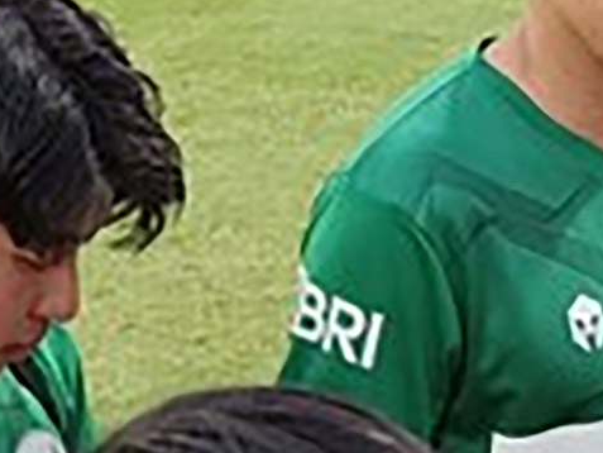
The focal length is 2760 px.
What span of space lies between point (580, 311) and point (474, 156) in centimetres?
16

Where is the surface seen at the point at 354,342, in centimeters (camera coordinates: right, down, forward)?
(4, 10, 230)

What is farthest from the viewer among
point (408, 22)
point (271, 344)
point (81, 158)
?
point (408, 22)

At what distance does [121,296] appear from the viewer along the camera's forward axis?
21.3ft

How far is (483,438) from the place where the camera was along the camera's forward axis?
7.72 feet

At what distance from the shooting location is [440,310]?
7.58ft

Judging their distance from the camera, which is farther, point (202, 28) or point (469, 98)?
point (202, 28)

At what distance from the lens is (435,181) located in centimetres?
234

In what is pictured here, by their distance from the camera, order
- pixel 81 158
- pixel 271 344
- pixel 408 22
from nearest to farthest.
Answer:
pixel 81 158 → pixel 271 344 → pixel 408 22

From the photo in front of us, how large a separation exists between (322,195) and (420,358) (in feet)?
0.69

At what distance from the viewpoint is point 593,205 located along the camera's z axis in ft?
7.91

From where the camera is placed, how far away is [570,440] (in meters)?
2.36

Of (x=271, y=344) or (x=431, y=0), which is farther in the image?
(x=431, y=0)

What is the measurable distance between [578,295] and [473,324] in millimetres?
100

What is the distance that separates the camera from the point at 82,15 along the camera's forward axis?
221cm

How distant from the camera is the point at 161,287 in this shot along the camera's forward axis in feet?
21.5

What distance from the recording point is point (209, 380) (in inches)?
234

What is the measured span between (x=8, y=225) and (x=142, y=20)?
23.3 feet

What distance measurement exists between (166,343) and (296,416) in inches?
197

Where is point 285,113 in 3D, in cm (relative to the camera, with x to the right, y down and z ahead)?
(-5, -33, 796)

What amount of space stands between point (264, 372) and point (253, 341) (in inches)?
11.4

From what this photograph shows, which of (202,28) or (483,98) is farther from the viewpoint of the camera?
(202,28)

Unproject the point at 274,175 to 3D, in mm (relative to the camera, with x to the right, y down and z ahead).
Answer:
(-71, -137, 7362)
